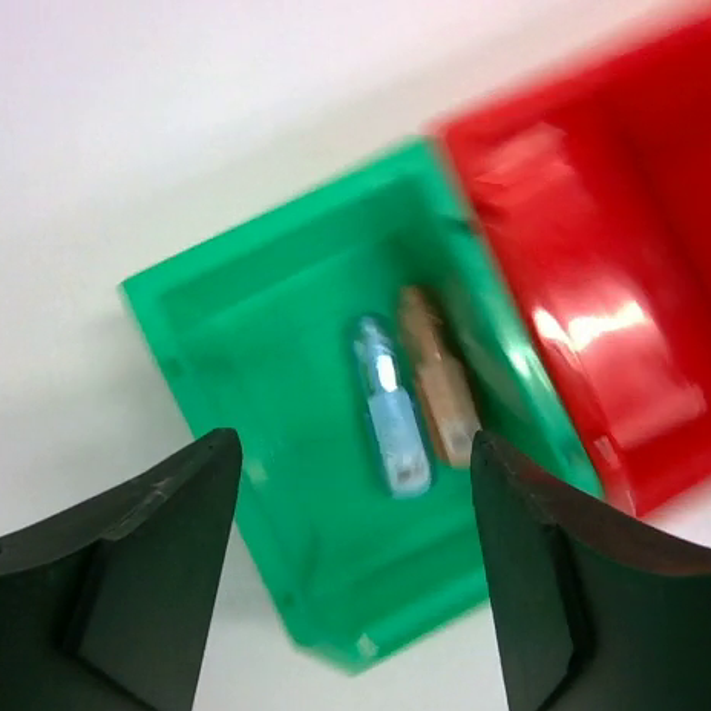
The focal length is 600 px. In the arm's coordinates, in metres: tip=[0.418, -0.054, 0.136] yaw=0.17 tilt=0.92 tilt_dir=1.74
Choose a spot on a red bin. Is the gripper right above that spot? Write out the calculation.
Red bin: pixel (670, 244)
Going straight down, the gripper lands at: (362, 421)
Gap right in the image ≈ 0.144 m
Gap up in the image ≈ 0.083 m
Image right, in the arm's axes = (cos(yaw), sin(yaw)) = (cos(0.17), sin(0.17)) = (0.986, 0.169)
Image up, in the arm's axes = (-sin(yaw), cos(yaw)) = (-0.169, 0.986)
Move = gap right × image right + gap up × image up = 0.144 × (0.986, 0.169) + 0.083 × (-0.169, 0.986) = (0.128, 0.106) m
Target = tip + move = (0.418, -0.054) + (0.128, 0.106) = (0.546, 0.052) m
Distance to move = √(0.128² + 0.106²) = 0.166 m
Lined up (within 0.02 m)? 0.166 ≥ 0.02, so no
